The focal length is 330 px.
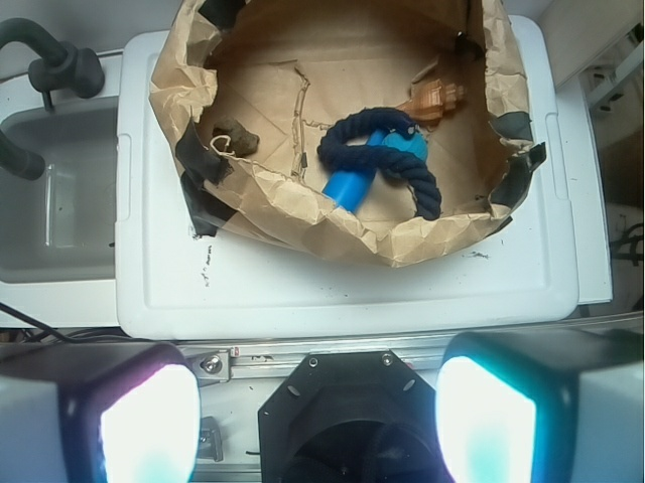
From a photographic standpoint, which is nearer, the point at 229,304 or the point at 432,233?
the point at 432,233

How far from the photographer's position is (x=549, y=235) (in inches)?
11.73

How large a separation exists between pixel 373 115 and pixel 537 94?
0.573 ft

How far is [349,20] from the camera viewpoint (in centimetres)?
29.7

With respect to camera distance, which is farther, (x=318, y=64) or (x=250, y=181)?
(x=318, y=64)

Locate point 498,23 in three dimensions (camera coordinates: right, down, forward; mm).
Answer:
(124, -145, 200)

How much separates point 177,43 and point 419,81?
0.211m

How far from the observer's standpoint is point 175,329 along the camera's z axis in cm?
30.0

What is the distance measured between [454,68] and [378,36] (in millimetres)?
76

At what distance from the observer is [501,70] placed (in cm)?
20.0

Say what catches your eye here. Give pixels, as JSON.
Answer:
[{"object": "rope", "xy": [335, 152]}]

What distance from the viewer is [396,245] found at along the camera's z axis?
19.8cm

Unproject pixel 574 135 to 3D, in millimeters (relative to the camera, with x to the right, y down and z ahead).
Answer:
(266, -110, 307)

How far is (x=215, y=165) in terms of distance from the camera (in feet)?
0.650

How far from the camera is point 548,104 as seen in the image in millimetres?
305

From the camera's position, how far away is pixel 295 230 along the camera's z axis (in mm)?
200

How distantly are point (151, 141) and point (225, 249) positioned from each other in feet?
0.425
